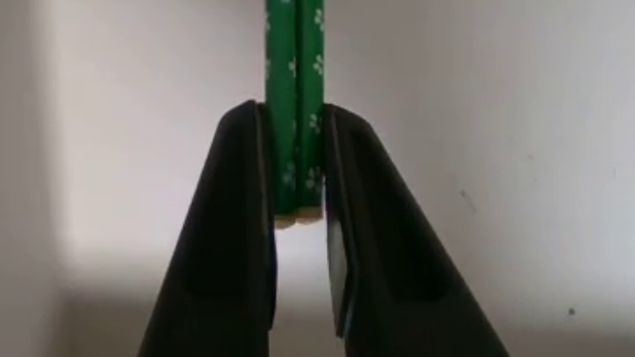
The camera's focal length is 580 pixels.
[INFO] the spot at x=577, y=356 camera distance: 26.0 centimetres.
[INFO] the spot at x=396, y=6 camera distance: 19.7 centimetres.
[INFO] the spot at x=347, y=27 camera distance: 19.8 centimetres.
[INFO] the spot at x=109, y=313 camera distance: 24.0 centimetres.
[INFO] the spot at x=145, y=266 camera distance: 23.2 centimetres.
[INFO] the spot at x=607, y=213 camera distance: 23.5 centimetres.
